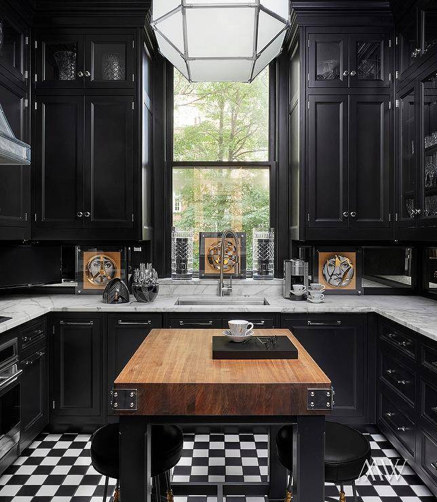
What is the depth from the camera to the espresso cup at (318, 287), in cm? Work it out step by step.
Opposite edges: (309, 287), (325, 287)
True span across the line of sight ≈ 13.0 cm
Apparent span = 325 − 309 = 16 px
Focal length ≈ 430 px
Distance from the camera = focal length × true span / apparent span = 430 × 13.0 / 16 = 349.4 cm
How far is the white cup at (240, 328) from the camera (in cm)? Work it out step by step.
Opposite edges: (228, 327), (253, 326)
True span across the line of sight ≈ 12.2 cm
Apparent span = √((253 − 228)² + (327 − 326)²) = 25 px
Distance from the camera = focal length × true span / apparent span = 430 × 12.2 / 25 = 209.8 cm
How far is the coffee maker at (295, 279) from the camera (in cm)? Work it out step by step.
Opposite edges: (296, 258), (294, 299)
True span across the line of sight ≈ 34.5 cm
Apparent span = √((296 − 294)² + (299 − 258)²) = 41 px
Distance from the camera = focal length × true span / apparent span = 430 × 34.5 / 41 = 361.8 cm
